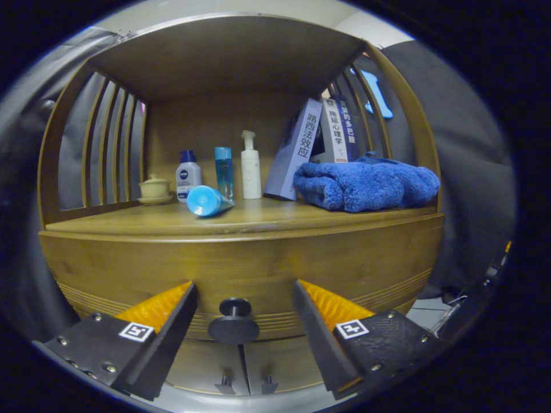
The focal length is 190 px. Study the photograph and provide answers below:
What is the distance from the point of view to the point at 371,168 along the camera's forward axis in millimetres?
179

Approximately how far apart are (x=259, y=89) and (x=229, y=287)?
578 millimetres

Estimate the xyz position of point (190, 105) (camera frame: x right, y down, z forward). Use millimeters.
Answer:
(-237, -352, 444)

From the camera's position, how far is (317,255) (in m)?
0.150

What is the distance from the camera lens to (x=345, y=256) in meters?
0.156

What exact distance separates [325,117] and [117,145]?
46.1 cm

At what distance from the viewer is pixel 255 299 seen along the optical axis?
14.3 centimetres

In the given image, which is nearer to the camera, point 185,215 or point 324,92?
point 185,215

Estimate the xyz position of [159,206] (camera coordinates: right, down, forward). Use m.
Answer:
(-0.246, -0.003, 0.346)

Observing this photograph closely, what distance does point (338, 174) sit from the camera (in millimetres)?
182

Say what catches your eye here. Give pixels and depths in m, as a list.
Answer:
- wooden drawer (242, 269): 0.140 m
- black drawer knob (234, 321): 0.099 m
- countertop (253, 220): 0.157 m

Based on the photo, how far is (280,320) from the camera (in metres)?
0.148

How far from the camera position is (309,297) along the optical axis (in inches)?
4.49

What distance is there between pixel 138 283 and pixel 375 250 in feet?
0.747

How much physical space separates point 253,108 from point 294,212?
0.443 metres

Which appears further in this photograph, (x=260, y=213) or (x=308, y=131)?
(x=308, y=131)

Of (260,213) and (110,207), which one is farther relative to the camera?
(110,207)

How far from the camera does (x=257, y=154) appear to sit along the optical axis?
43.9 cm
